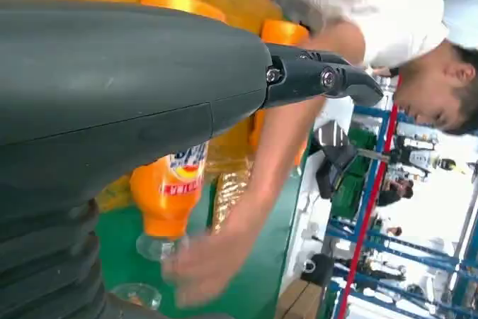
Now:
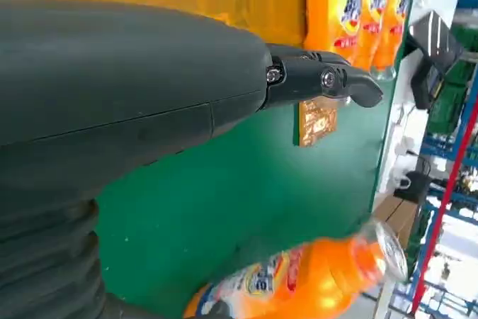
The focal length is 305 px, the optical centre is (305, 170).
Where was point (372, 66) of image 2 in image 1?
[282, 164]
